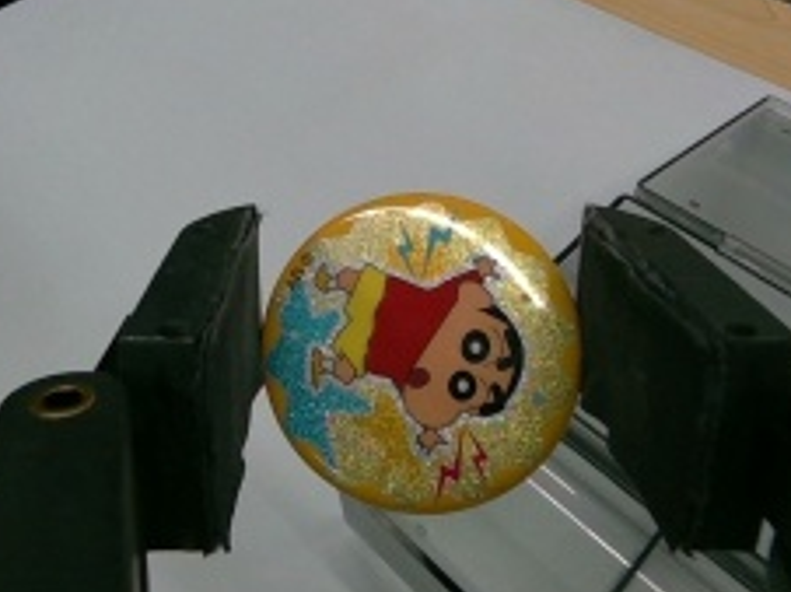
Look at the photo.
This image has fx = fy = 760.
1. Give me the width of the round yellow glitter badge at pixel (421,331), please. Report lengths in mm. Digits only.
38
